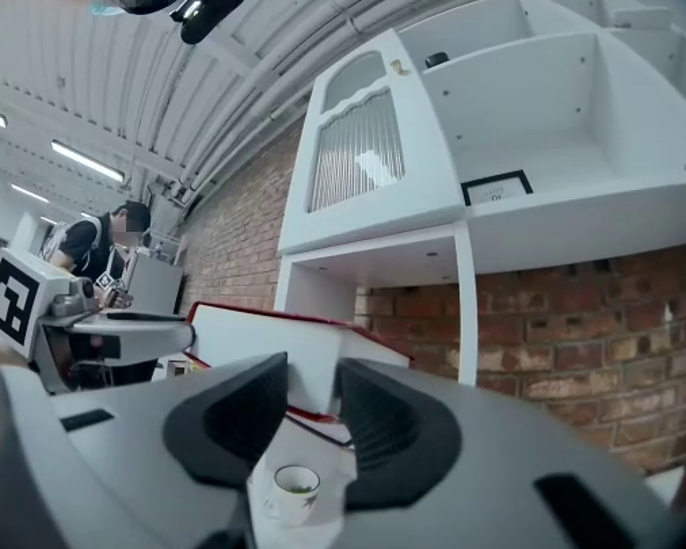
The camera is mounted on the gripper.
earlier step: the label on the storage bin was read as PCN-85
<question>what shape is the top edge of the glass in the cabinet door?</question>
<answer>curved, like an arch</answer>
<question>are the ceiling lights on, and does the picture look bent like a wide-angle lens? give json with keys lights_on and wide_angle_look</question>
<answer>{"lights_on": true, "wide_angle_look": true}</answer>
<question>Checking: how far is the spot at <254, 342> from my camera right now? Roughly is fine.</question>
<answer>Approx. 0.12 metres</answer>
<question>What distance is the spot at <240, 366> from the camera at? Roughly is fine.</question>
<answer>Approx. 0.08 metres</answer>
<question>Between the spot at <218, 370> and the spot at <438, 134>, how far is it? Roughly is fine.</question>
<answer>Approx. 0.31 metres</answer>
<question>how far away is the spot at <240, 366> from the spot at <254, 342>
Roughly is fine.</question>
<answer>Approx. 0.04 metres</answer>
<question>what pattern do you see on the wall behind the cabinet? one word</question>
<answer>brick</answer>
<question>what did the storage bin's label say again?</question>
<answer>the storage bin's label said PCN-85.</answer>
